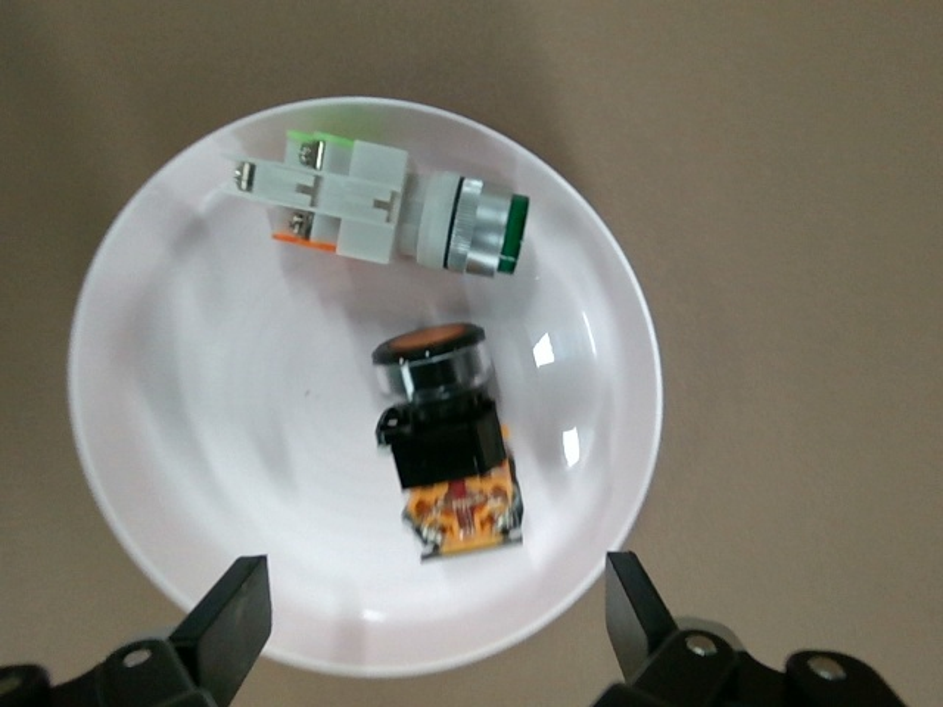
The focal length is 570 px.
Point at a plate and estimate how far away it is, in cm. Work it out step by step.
Position in the image: (227, 404)
Edge pixels: (105, 240), (628, 530)
Span in the image = √((628 − 105)² + (530 − 240)²) = 598 px
Real span ≈ 18.4 cm
Depth = focal length × real span / span in the image = 570 × 18.4 / 598 = 17.5 cm
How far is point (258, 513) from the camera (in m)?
0.20
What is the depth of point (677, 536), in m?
0.20
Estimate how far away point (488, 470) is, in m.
0.17
